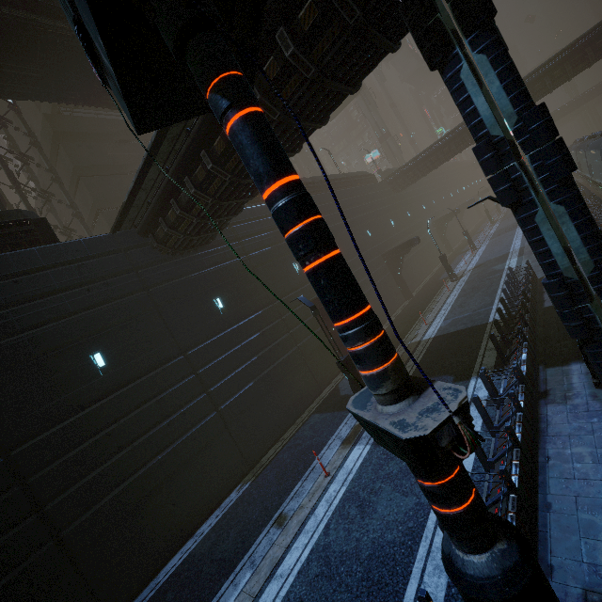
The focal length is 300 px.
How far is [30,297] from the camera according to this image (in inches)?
404

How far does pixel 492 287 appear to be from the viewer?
19.1 meters

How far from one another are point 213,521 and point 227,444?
2746mm

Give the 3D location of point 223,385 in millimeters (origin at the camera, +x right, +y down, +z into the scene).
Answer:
(-3533, 3833, 13703)

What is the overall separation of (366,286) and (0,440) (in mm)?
21866

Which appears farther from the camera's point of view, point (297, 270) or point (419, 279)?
point (419, 279)

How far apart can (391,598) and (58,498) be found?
9.68 meters

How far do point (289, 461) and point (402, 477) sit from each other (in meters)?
5.42

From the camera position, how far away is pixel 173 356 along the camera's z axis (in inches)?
508

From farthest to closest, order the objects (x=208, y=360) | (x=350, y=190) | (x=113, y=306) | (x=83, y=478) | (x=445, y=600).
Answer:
1. (x=350, y=190)
2. (x=208, y=360)
3. (x=113, y=306)
4. (x=83, y=478)
5. (x=445, y=600)

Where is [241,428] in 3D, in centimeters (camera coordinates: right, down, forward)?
(-274, 584, 1379)

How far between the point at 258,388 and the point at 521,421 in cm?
1077

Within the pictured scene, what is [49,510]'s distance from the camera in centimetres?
887

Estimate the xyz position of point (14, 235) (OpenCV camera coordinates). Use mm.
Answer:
(-10660, -2433, 11203)

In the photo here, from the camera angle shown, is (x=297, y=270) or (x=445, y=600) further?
(x=297, y=270)

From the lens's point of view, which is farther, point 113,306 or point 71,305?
point 113,306

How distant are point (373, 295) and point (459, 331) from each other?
9.88 m

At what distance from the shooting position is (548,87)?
25.3 metres

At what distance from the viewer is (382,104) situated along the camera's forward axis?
79.2 meters

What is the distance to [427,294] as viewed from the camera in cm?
2614

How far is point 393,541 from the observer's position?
6.75 meters

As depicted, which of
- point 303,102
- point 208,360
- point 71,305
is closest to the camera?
point 303,102

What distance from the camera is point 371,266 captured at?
26.4 m
